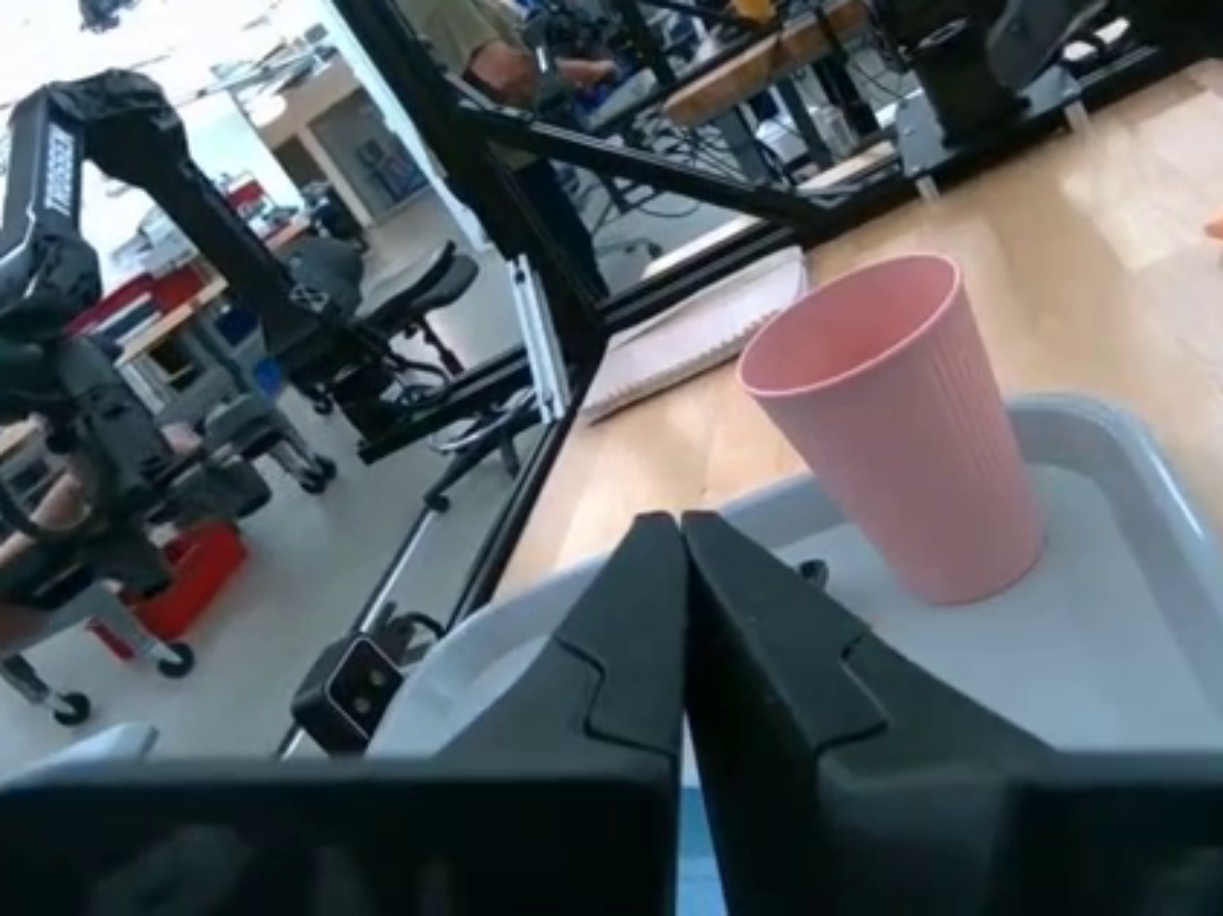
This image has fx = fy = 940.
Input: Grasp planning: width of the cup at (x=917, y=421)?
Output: 0.066 m
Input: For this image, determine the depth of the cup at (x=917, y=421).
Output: 0.293 m
